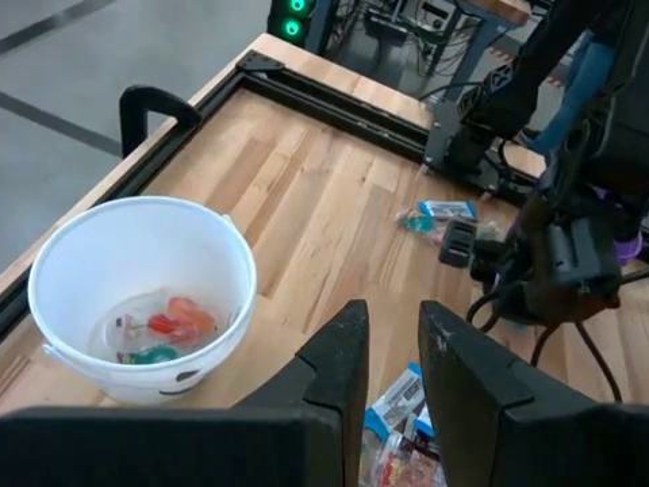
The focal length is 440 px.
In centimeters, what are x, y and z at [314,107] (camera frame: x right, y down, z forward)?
(-1.5, -21.0, 68.2)

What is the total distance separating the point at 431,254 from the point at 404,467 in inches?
10.65

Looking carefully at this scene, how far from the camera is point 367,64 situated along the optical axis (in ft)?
8.196

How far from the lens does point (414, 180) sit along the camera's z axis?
0.657 m

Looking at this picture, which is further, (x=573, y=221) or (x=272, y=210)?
(x=272, y=210)

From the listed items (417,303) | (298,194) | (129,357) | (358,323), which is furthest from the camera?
(298,194)

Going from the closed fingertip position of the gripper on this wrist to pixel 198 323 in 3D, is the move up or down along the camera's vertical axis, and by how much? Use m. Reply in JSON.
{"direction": "down", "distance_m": 0.053}

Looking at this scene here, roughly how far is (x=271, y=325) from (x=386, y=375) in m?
0.128

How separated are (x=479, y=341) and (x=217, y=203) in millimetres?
480

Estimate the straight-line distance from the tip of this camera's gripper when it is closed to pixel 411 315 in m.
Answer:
0.403

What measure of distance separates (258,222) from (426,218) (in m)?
0.224

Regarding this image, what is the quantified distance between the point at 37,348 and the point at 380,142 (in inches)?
20.05

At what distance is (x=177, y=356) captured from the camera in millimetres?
395

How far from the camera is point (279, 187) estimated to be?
57.3cm

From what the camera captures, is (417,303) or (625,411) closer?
(625,411)

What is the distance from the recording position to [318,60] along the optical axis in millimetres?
803

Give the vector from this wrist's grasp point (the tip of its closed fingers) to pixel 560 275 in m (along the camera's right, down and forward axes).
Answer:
(0.164, 0.005, 0.216)

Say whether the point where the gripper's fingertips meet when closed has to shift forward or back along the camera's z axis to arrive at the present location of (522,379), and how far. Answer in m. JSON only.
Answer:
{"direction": "back", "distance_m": 0.043}

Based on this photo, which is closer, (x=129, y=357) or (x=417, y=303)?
(x=129, y=357)

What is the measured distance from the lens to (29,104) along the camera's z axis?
1.778 metres

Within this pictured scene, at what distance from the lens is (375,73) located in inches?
96.49

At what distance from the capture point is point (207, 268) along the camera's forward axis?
0.396m

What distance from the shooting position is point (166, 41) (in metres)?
2.316

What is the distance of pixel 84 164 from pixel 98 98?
1.342ft

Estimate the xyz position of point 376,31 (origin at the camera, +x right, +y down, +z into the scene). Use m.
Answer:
(0.309, -1.247, 2.563)

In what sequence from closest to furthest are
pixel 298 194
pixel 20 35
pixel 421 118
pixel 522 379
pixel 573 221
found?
pixel 522 379 < pixel 573 221 < pixel 298 194 < pixel 421 118 < pixel 20 35

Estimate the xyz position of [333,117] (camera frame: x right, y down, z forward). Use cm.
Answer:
(1.5, -19.6, 68.2)
